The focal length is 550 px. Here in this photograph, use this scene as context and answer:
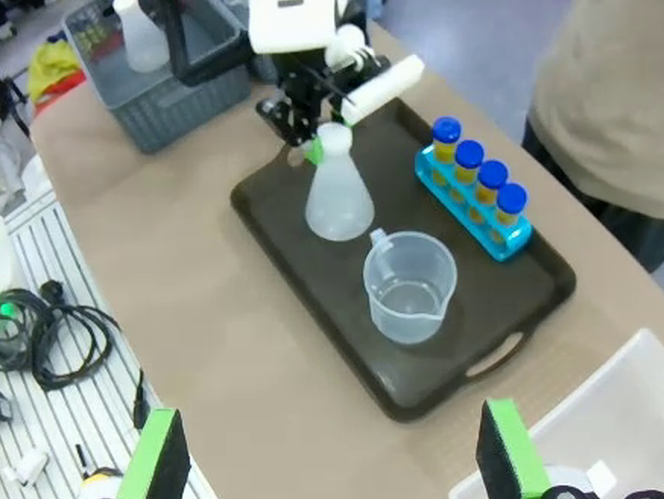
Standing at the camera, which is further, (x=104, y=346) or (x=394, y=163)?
(x=104, y=346)

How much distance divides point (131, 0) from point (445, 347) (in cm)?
70.2

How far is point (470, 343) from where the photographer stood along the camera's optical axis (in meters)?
0.634

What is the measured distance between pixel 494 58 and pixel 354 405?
182.1 cm

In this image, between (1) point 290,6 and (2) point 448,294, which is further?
(2) point 448,294

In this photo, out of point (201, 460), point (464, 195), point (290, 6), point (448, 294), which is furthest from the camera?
point (464, 195)

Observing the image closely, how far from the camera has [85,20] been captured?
856mm

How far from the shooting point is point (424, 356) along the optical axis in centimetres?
63.4

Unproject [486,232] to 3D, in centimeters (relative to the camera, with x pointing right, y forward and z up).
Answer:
(19.1, 66.4, 2.2)

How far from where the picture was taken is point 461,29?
7.041 feet

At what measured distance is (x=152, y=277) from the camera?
2.380ft

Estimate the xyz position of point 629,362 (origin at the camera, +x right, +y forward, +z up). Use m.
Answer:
(0.350, 0.575, -0.131)

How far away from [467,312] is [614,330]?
192 mm

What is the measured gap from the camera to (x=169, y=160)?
813mm

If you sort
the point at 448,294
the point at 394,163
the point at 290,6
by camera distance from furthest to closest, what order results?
the point at 394,163 → the point at 448,294 → the point at 290,6

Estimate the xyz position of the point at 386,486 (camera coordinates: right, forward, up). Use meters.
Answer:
(0.061, 0.573, -0.262)

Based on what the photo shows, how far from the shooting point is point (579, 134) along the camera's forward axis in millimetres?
716

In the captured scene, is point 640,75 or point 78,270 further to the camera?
point 78,270

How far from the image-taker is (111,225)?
0.773 metres

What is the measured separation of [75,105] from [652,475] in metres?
1.055

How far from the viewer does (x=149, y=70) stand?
35.14 inches

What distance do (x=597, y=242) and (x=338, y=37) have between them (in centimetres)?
46.0

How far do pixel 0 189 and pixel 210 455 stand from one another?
6.070 ft
